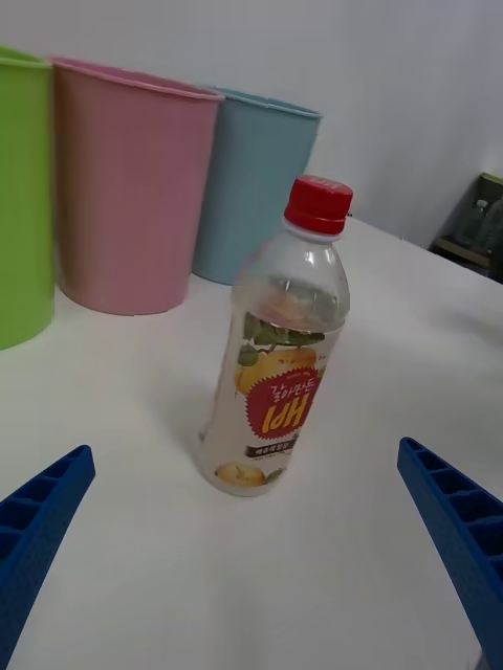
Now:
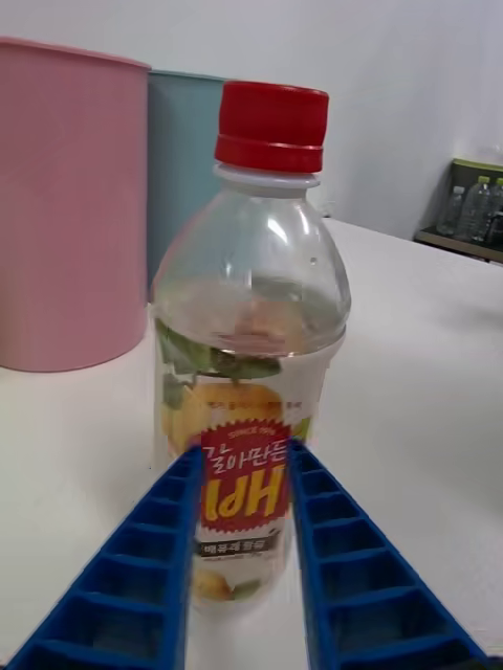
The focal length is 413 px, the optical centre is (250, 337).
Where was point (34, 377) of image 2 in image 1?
[105, 316]
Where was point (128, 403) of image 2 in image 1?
[172, 344]
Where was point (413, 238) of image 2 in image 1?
[431, 244]
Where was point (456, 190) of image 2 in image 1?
[479, 203]
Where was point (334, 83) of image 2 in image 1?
[373, 96]
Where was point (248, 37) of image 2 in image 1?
[301, 53]
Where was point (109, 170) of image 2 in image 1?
[183, 173]
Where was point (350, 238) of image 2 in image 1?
[366, 238]
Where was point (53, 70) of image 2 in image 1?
[159, 105]
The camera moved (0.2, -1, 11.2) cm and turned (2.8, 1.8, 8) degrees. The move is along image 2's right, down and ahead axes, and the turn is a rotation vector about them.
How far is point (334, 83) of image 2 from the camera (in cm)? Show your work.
Match in image 1: (373, 96)
Lens distortion: small
Corrected for the turn = (373, 96) rotated by (-2.8, -1.8, -8) degrees = (324, 111)
Shift in y = 111 - 83 = 28 px
Pixels from centre = 111 - 337 = -226 px
Depth = (focal length · move down - pixels from centre · move ahead) / shift = (413 · (-1) - (-226) · 11.2) / 28 = (-413 - (-2531.2)) / 28 = 2118.2 / 28 = 75.6 cm
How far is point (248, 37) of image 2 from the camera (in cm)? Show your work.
Match in image 1: (301, 53)
Lens distortion: small
Corrected for the turn = (301, 53) rotated by (-2.8, -1.8, -8) degrees = (249, 79)
Shift in y = 79 - 37 = 42 px
Pixels from centre = 79 - 337 = -258 px
Depth = (focal length · move down - pixels from centre · move ahead) / shift = (413 · (-1) - (-258) · 11.2) / 42 = (-413 - (-2889.6)) / 42 = 2476.6 / 42 = 59.0 cm
